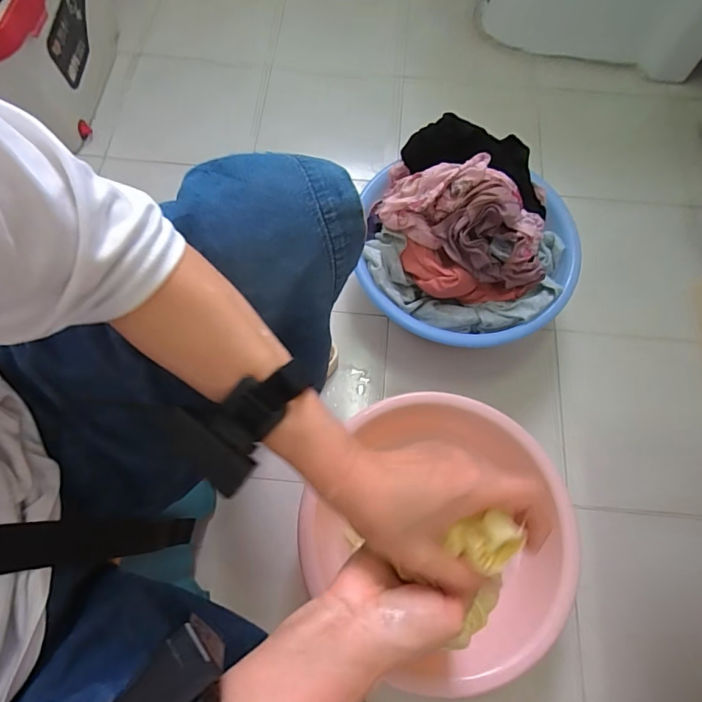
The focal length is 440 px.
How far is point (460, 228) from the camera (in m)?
0.595
